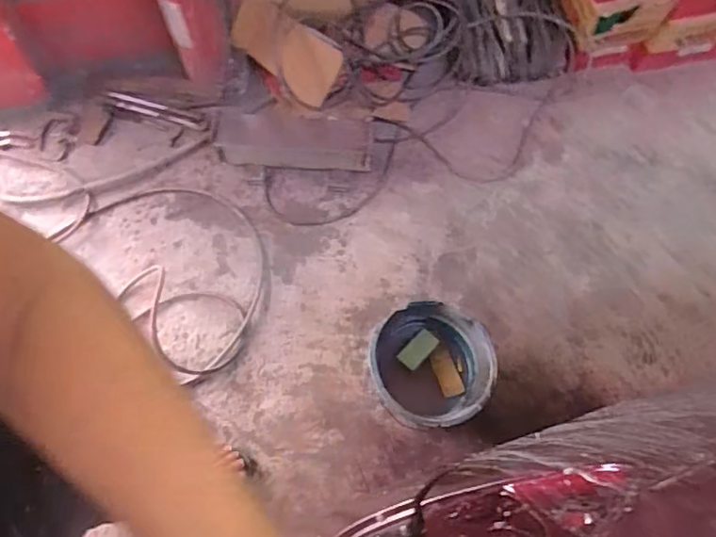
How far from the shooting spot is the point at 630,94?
1527mm

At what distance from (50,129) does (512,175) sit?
1237mm

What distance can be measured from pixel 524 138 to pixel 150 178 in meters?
1.022

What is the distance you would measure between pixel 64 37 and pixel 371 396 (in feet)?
3.747

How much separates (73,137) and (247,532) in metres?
1.488

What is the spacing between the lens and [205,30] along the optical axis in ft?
4.640

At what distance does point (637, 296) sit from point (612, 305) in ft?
0.220

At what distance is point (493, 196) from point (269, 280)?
638 millimetres

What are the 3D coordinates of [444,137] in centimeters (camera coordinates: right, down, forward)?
(24.4, -37.1, 159.1)

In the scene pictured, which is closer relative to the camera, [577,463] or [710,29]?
[577,463]

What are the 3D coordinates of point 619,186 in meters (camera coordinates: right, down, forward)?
(0.704, -0.222, 1.515)

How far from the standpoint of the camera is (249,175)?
5.006 feet

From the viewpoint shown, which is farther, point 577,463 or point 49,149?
point 49,149

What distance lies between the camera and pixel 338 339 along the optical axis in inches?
55.89

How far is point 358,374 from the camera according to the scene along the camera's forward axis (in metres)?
1.388

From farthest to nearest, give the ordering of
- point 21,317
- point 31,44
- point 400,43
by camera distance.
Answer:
point 400,43 > point 31,44 > point 21,317

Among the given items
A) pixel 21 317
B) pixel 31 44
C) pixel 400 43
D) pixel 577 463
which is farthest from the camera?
pixel 400 43

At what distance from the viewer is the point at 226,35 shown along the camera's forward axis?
1478 millimetres

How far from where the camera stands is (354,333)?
1.427 metres

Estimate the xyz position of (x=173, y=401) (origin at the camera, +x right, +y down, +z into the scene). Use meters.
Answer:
(-0.099, 0.072, 0.303)

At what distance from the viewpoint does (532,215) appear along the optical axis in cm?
149.7

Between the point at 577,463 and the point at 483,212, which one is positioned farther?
the point at 483,212

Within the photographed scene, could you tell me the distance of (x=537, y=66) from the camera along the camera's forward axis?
152.9cm
